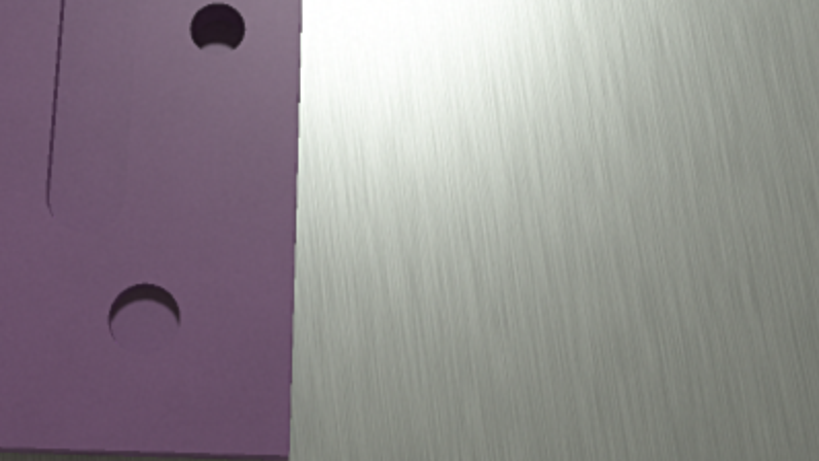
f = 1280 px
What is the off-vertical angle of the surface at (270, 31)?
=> 90°
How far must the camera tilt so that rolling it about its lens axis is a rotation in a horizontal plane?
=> 13°
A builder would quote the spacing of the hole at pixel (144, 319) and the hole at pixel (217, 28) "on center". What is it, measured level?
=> 7 cm
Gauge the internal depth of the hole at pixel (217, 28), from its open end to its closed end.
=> 1 cm
